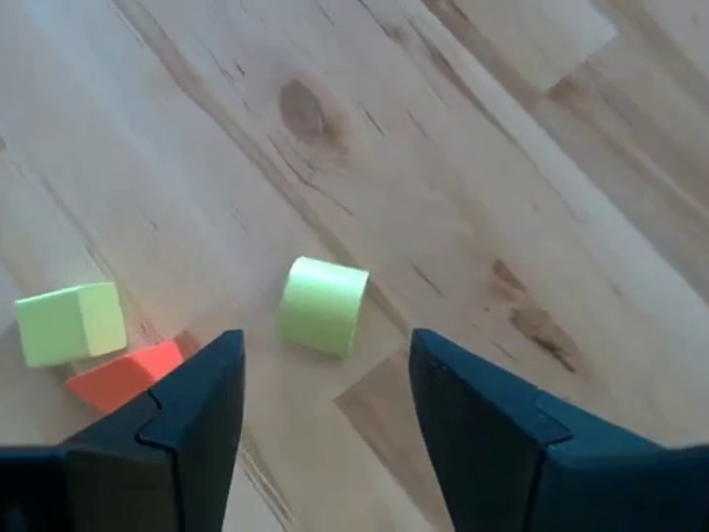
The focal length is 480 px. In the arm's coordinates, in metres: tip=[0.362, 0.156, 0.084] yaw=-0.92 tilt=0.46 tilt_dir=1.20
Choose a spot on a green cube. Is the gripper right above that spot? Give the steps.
Green cube: pixel (71, 324)
Going straight down, the gripper lands at: (368, 318)
Error right in the picture ≈ -0.112 m
Error up in the picture ≈ -0.002 m
Picture right, in the arm's axes = (cos(yaw), sin(yaw)) = (cos(-0.92), sin(-0.92)) = (0.606, -0.796)
Picture up, in the arm's axes = (-sin(yaw), cos(yaw)) = (0.796, 0.606)
Move = error right × picture right + error up × picture up = -0.112 × (0.606, -0.796) + (-0.002) × (0.796, 0.606) = (-0.069, 0.088) m
Target = tip + move = (0.362, 0.156) + (-0.069, 0.088) = (0.293, 0.244) m
Distance to move = √((-0.069)² + 0.088²) = 0.112 m
Lined up (within 0.02 m)? 0.112 ≥ 0.02, so no
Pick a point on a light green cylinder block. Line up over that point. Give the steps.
Light green cylinder block: pixel (321, 305)
Going straight down, the gripper lands at: (368, 318)
Error right in the picture ≈ -0.016 m
Error up in the picture ≈ 0.006 m
Picture right, in the arm's axes = (cos(yaw), sin(yaw)) = (cos(-0.92), sin(-0.92)) = (0.606, -0.796)
Picture up, in the arm's axes = (-sin(yaw), cos(yaw)) = (0.796, 0.606)
Move = error right × picture right + error up × picture up = -0.016 × (0.606, -0.796) + 0.006 × (0.796, 0.606) = (-0.005, 0.016) m
Target = tip + move = (0.362, 0.156) + (-0.005, 0.016) = (0.357, 0.172) m
Distance to move = √((-0.005)² + 0.016²) = 0.017 m
Lined up already (within 0.02 m)? 0.017 < 0.02, so yes
